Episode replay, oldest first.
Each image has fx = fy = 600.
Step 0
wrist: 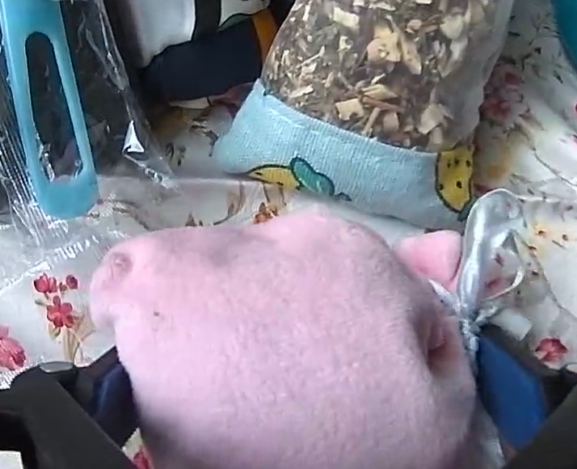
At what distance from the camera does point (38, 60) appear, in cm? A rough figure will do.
13 cm
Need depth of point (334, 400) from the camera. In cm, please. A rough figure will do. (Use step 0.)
11 cm
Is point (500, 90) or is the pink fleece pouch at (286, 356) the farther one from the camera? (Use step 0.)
point (500, 90)
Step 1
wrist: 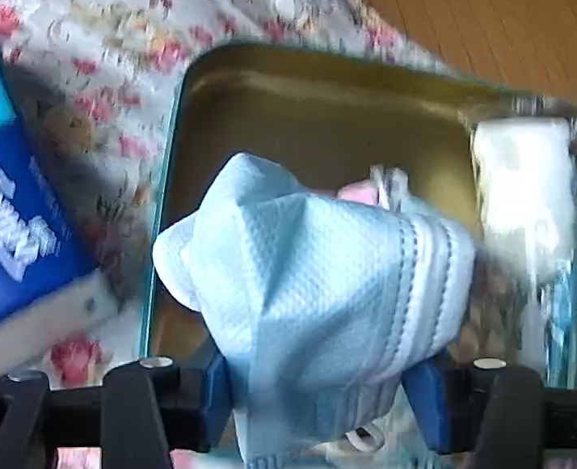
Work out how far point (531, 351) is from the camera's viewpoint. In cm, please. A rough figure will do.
28 cm
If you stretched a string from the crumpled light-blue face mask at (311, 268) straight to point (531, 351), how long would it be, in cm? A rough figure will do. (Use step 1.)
21 cm
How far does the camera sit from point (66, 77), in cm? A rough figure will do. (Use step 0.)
14 cm
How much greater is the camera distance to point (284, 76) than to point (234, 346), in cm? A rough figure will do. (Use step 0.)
4 cm
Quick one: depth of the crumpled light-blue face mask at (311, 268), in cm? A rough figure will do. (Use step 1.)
12 cm
